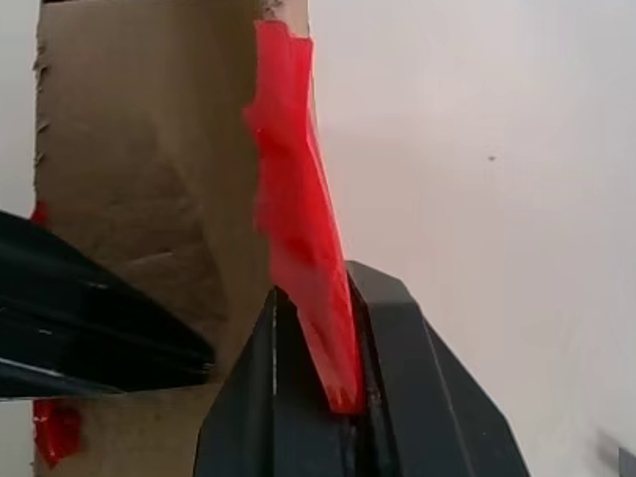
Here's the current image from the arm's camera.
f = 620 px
camera range to point (195, 115) (centimetres):
13.2
estimated 3D distance, point (402, 320) to point (47, 38) (centimetres):
11.9
camera depth of point (402, 320) (centimetres):
7.1
depth to point (98, 324) (centimetres):
10.9
point (275, 317) observed depth (centimetres):
7.2
point (275, 317) ↔ point (195, 115) distance (centimetres):
7.3
